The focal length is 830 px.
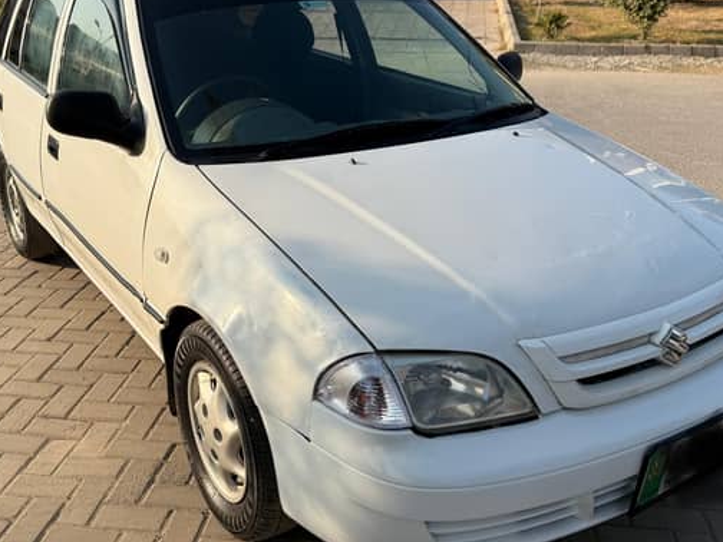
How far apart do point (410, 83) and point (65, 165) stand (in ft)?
5.25

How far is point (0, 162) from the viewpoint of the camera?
5155 mm

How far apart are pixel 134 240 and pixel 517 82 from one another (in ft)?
6.54

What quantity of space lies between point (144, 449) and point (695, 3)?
18.0 m

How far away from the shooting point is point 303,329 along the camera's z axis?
2266 millimetres

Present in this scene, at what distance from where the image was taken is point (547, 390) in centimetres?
225

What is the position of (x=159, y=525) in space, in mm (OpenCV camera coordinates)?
(-705, 889, 2892)

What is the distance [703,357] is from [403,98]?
5.44ft

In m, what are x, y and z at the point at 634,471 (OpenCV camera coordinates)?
(0.75, 0.55, 2.32)

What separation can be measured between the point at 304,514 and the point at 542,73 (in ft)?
34.0

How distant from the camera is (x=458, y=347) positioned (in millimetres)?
2204

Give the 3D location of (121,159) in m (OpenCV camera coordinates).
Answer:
(-0.93, -0.43, 3.19)

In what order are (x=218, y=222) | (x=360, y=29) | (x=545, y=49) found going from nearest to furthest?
(x=218, y=222) < (x=360, y=29) < (x=545, y=49)

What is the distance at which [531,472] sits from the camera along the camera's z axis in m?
2.16

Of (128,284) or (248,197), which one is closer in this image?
(248,197)

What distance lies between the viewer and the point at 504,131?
3394mm

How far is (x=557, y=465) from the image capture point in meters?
2.18

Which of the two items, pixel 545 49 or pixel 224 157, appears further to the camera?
pixel 545 49

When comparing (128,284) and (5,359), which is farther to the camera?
(5,359)

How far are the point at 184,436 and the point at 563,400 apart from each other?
1.41m

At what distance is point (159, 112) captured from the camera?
303 cm

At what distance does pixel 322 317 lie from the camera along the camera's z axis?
7.40 ft

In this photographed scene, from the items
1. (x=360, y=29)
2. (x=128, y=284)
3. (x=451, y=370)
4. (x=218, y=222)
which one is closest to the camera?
(x=451, y=370)
